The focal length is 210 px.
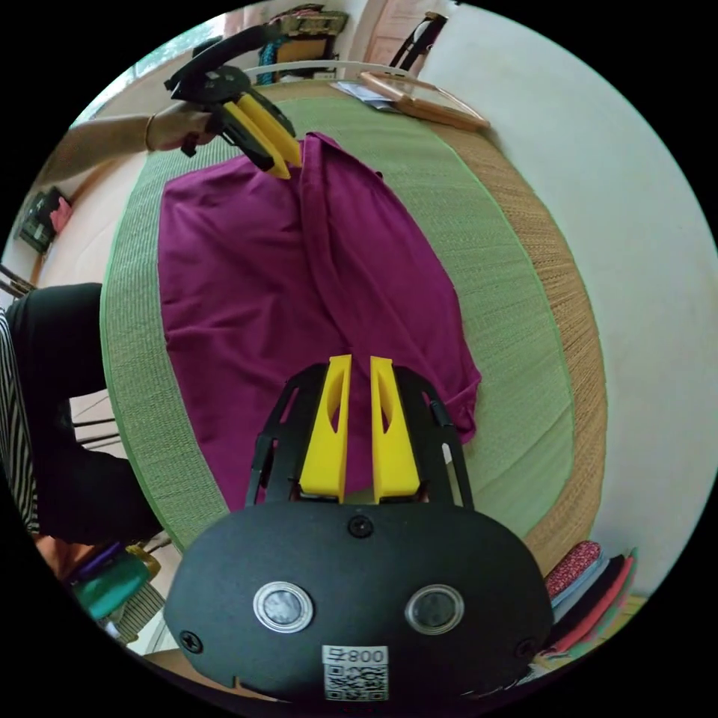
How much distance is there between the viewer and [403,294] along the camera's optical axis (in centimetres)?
31.1

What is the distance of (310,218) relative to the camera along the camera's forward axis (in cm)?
28.2

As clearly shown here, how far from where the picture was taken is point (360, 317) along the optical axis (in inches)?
11.49

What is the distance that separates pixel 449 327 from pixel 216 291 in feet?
1.183

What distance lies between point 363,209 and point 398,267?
12.9 cm

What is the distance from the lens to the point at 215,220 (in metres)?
0.254

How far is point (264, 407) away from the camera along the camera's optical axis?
25.2cm

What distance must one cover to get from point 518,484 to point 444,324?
382 millimetres

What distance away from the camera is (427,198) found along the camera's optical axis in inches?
13.68

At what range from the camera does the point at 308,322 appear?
0.276 meters

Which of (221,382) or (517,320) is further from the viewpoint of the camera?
(517,320)

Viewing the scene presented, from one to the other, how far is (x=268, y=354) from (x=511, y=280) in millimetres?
501

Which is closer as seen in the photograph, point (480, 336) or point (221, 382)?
point (221, 382)

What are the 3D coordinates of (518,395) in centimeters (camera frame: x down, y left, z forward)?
(5.6, -31.4, 34.9)

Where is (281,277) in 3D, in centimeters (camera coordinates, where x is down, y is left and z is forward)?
(-12.9, 11.6, 27.2)

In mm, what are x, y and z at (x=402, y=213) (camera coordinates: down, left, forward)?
(-279, -73, 318)

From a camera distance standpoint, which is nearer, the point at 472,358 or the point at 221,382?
the point at 221,382

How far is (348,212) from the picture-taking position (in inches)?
11.94

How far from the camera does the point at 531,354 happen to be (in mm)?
365

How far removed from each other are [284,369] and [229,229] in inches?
10.06

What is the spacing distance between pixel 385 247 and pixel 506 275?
0.284 m
